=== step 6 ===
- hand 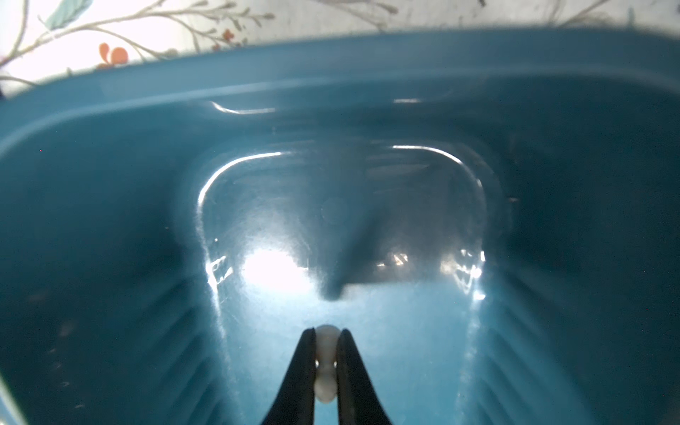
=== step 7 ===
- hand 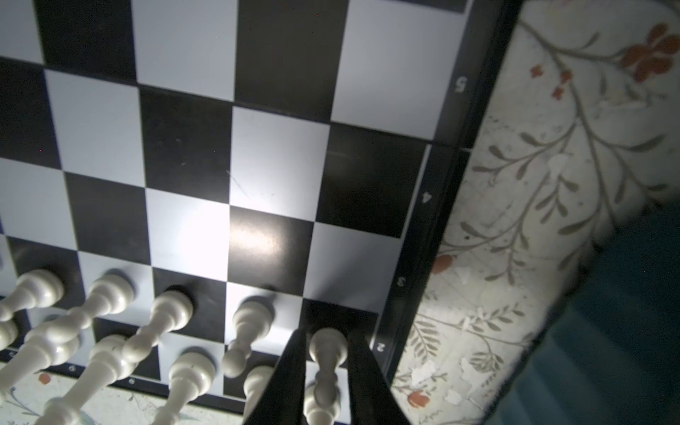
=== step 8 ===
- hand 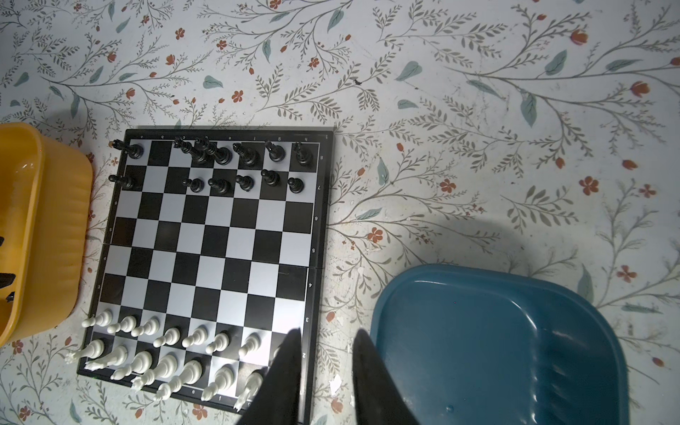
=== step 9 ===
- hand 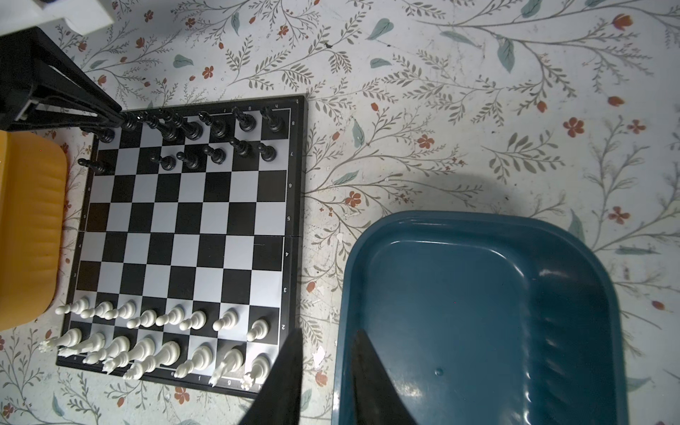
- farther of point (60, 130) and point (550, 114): Point (60, 130)
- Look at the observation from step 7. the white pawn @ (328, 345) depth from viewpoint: 9.4 cm
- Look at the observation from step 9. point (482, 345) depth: 20.5 cm
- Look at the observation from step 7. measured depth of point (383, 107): 7.4 cm
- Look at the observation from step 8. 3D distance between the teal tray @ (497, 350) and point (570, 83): 26.4 cm
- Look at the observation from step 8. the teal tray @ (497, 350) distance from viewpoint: 22.1 cm
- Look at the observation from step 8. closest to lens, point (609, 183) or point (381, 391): Point (381, 391)
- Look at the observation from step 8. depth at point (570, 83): 24.7 cm
